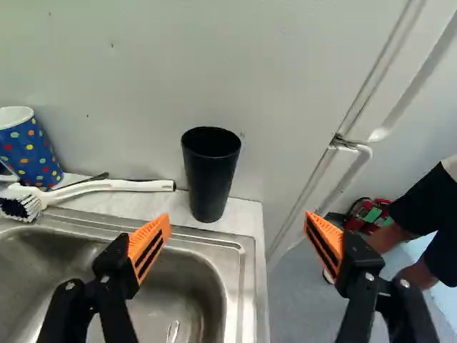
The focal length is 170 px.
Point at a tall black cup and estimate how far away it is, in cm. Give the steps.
Position in the image: (210, 148)
Endpoints: (211, 127), (211, 221)
Size in pixels = 221 - 127 = 94 px
Actual size ≈ 17.7 cm
Distance = focal length · actual size / size in pixels = 170 · 17.7 / 94 = 32.0 cm
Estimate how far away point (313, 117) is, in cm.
27.1
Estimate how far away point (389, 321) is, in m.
0.098
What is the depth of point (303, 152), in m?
0.313
